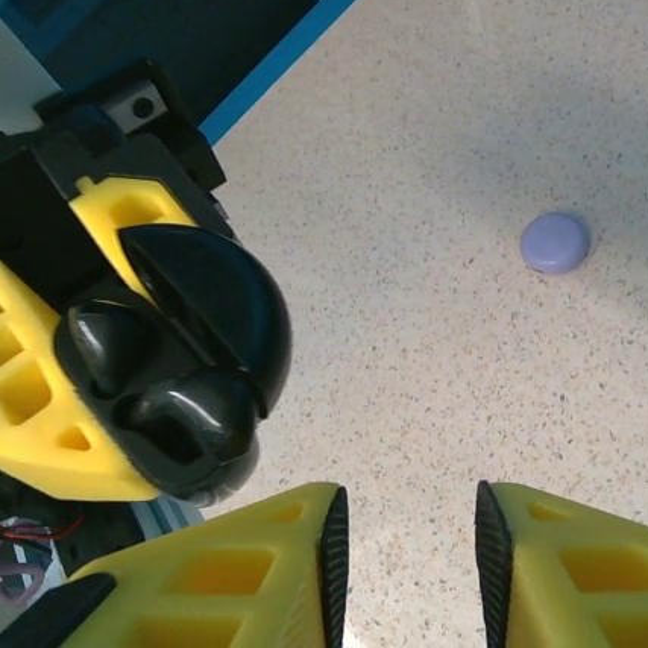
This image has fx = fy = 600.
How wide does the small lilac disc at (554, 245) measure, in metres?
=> 0.049 m
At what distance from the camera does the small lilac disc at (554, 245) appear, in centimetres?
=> The camera is 43.2 cm from the small lilac disc at (554, 245).
